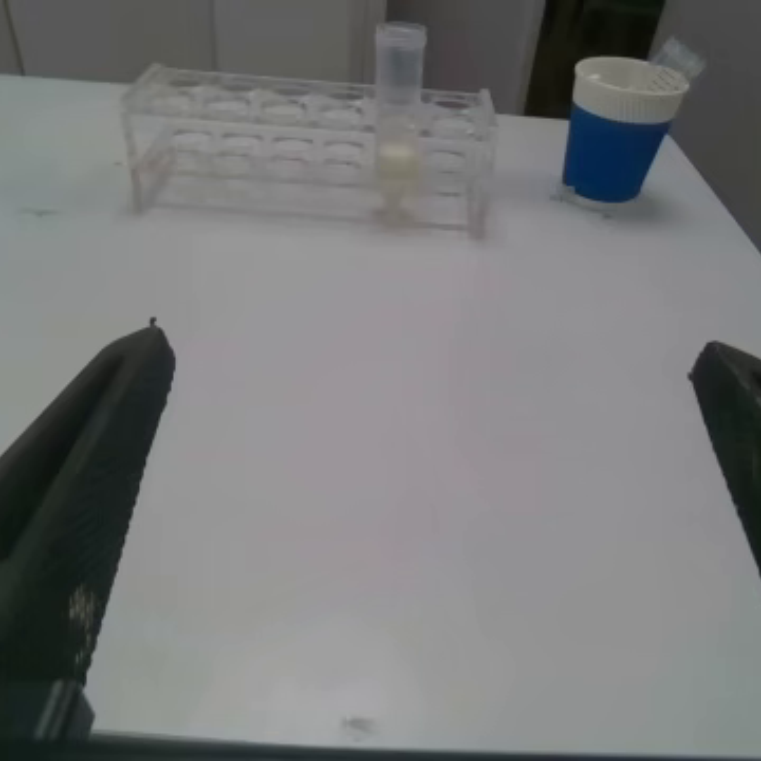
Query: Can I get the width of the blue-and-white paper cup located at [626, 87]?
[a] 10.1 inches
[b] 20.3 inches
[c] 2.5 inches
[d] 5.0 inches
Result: c
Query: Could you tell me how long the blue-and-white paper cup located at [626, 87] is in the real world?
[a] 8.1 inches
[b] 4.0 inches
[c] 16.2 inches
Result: b
